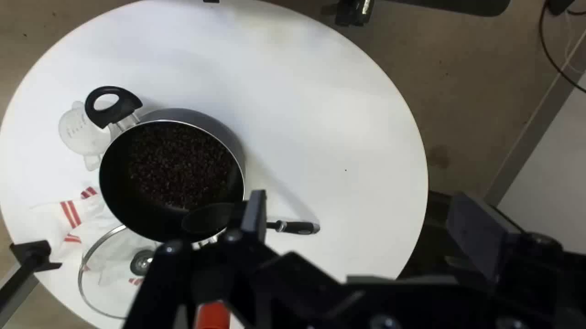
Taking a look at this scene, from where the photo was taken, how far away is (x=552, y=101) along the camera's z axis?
1473 mm

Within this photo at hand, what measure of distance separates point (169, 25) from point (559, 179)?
158.8cm

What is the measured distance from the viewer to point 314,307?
7.9 cm

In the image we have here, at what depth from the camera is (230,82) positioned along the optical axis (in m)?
0.612

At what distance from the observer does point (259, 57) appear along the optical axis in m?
0.596

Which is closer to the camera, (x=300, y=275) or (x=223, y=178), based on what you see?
(x=300, y=275)

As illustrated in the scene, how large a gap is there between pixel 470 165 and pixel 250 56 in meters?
1.371

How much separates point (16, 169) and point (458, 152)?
5.222 feet

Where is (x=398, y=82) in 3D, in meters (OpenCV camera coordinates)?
(0.439, -0.344, 1.395)

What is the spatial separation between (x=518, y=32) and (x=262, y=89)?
1.271m

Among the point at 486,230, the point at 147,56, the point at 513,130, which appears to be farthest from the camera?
the point at 513,130

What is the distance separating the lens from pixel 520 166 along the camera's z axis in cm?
159.5

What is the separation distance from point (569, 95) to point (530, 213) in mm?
538

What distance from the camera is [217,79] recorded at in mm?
607

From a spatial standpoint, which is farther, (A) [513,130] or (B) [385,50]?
(A) [513,130]

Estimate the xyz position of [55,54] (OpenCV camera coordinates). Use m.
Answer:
(-0.405, -0.188, 0.572)

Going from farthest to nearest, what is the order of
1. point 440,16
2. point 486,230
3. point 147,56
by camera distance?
point 440,16 → point 147,56 → point 486,230

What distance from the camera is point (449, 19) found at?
4.293 ft

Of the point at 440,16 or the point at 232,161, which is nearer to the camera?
the point at 232,161

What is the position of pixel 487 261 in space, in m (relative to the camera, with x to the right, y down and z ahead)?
(0.076, 0.038, 0.132)

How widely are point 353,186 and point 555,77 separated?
1.286 meters

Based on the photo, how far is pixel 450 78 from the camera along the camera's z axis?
140.4cm

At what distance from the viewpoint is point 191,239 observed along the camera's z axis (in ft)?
2.102
